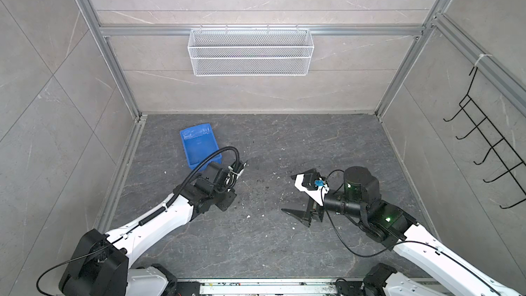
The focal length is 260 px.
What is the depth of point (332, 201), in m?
0.62
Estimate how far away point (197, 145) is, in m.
1.10
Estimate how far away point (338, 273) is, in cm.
79.6
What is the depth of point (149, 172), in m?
1.03
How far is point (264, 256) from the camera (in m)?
0.82
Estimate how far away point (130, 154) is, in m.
1.11
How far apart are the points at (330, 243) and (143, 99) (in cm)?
100.7
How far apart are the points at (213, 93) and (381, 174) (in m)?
0.80
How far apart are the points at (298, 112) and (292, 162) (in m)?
0.30
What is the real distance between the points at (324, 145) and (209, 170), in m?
0.63
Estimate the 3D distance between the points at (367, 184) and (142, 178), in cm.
82.2
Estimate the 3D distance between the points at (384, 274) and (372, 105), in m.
0.83
